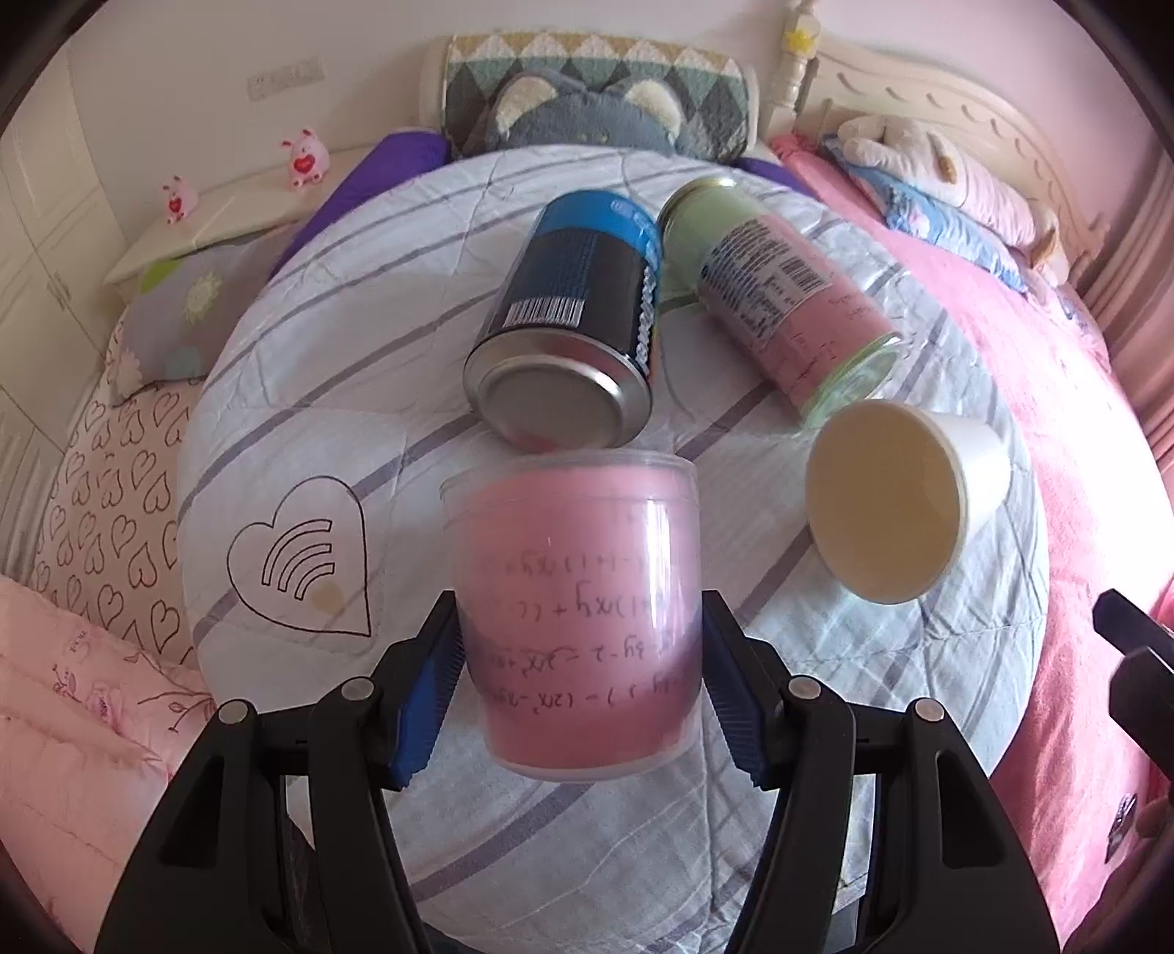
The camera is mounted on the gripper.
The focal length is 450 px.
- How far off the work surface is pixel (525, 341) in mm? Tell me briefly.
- Pixel (525, 341) is 54 mm above the work surface.
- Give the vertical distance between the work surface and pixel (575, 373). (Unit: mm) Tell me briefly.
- Pixel (575, 373) is 48 mm above the work surface.
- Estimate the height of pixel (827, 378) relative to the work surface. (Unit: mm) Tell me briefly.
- Measured up from the work surface, pixel (827, 378) is at 38 mm.
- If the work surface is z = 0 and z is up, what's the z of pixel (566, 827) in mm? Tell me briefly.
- Measured up from the work surface, pixel (566, 827) is at 0 mm.
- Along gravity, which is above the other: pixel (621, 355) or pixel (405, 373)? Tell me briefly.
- Of pixel (621, 355) and pixel (405, 373), pixel (621, 355) is higher.
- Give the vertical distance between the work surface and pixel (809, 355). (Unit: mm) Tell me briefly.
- Pixel (809, 355) is 38 mm above the work surface.
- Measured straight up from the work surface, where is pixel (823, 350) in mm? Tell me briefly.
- Measured up from the work surface, pixel (823, 350) is at 44 mm.
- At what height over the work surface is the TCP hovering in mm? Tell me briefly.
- The tool tip's height over the work surface is 17 mm.
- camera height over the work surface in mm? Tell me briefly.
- The lens's height over the work surface is 148 mm.
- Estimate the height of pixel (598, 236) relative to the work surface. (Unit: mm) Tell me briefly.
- Measured up from the work surface, pixel (598, 236) is at 58 mm.
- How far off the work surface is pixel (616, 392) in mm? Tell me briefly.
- Measured up from the work surface, pixel (616, 392) is at 42 mm.
